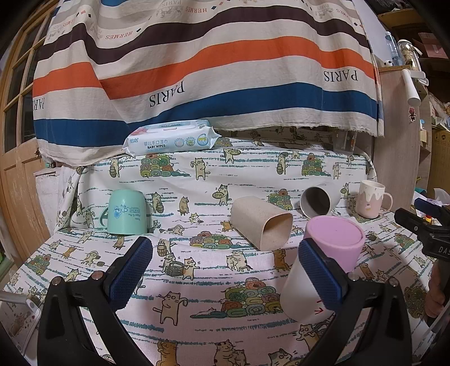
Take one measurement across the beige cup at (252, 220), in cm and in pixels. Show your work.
True size: about 12.3 cm
Edge pixels: (230, 210), (289, 238)
Apparent size = sqrt((289 - 230)^2 + (238 - 210)^2) = 65 px
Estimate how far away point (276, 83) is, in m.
0.365
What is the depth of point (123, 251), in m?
0.259
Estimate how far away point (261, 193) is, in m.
0.425
